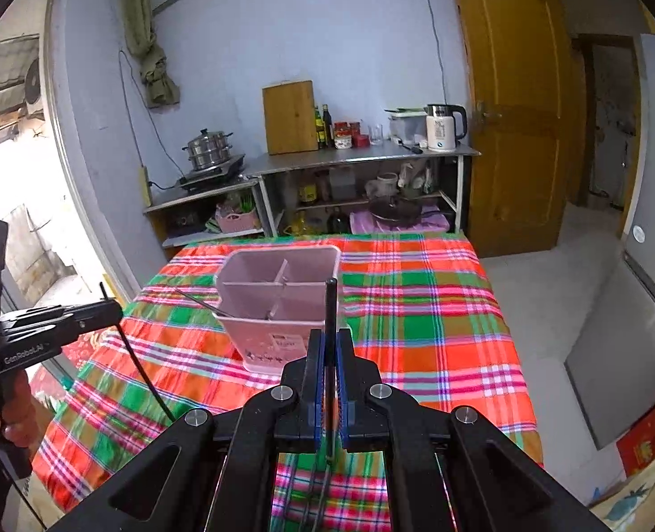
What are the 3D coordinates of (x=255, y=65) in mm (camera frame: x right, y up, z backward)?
(-436, 1231, -1316)

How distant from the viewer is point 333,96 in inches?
56.39

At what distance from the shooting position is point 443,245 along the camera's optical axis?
55.5 centimetres

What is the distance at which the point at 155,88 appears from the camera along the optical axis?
122.9 centimetres

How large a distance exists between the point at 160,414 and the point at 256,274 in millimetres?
257

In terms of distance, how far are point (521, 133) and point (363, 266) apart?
1.41m

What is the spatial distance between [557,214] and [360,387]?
2.12m

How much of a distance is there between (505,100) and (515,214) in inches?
28.67

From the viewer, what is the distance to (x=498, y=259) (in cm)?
157.6

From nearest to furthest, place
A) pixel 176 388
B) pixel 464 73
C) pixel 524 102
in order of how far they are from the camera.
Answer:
1. pixel 176 388
2. pixel 524 102
3. pixel 464 73

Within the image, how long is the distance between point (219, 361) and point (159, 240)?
1435mm

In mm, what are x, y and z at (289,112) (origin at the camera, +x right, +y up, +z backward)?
(-225, 916, -1448)

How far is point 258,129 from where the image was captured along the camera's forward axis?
155.9 centimetres

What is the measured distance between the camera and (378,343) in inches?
14.49

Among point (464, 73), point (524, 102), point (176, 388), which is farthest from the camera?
point (464, 73)

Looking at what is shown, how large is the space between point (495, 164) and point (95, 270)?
248.0cm

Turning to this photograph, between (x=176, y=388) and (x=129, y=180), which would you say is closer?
(x=176, y=388)

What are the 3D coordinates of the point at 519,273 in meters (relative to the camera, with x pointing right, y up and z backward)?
(1.208, -0.045, -1.435)

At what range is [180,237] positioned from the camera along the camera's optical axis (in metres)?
1.50

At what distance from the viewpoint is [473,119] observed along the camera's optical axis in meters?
1.14

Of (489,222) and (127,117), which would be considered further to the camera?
(489,222)

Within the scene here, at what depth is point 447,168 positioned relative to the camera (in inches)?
57.47
